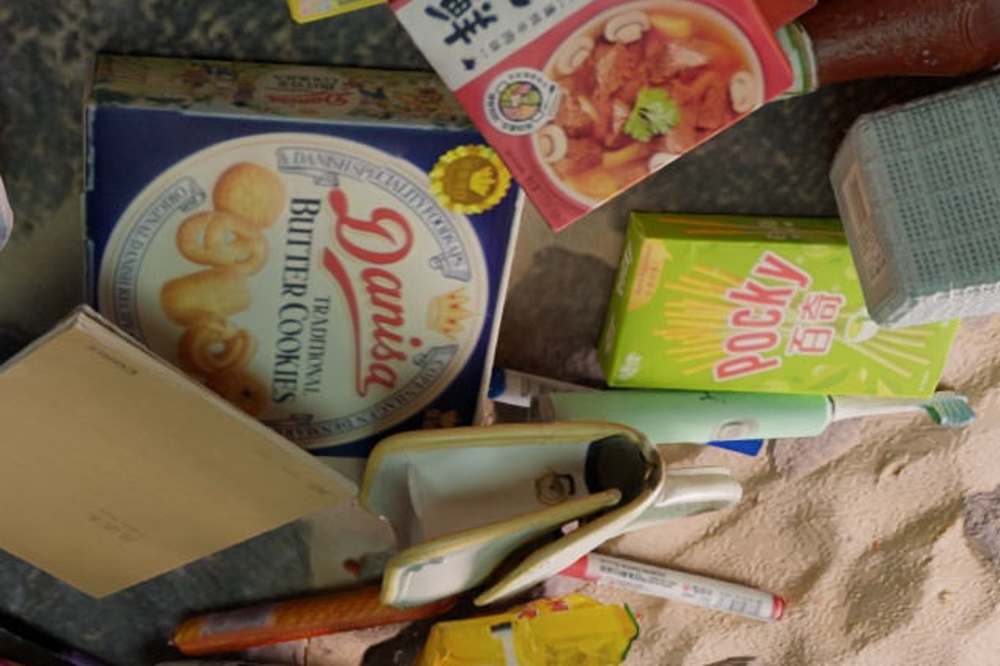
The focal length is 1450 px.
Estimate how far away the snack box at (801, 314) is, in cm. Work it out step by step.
Edge pixels: (607, 310), (960, 323)
Actual size parallel to the image plane ≈ 16.1 cm
Size in pixels = sqrt((960 - 607)^2 + (323 - 310)^2) = 353 px
Depth = focal length * actual size / size in pixels = 1450 * 16.1 / 353 = 66.1 cm
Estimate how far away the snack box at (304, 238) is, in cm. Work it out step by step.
Edge pixels: (83, 263), (511, 263)
Actual size parallel to the image plane ≈ 18.6 cm
Size in pixels = 511 - 83 = 428 px
Depth = focal length * actual size / size in pixels = 1450 * 18.6 / 428 = 63.0 cm
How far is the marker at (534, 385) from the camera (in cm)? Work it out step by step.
Edge pixels: (488, 383), (766, 441)
Actual size parallel to the image plane ≈ 13.7 cm
Size in pixels = sqrt((766 - 488)^2 + (441 - 383)^2) = 284 px
Depth = focal length * actual size / size in pixels = 1450 * 13.7 / 284 = 69.9 cm
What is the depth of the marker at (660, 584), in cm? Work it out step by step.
Edge pixels: (572, 564), (785, 611)
Actual size parallel to the image plane ≈ 11.6 cm
Size in pixels = sqrt((785 - 572)^2 + (611 - 564)^2) = 218 px
Depth = focal length * actual size / size in pixels = 1450 * 11.6 / 218 = 77.2 cm
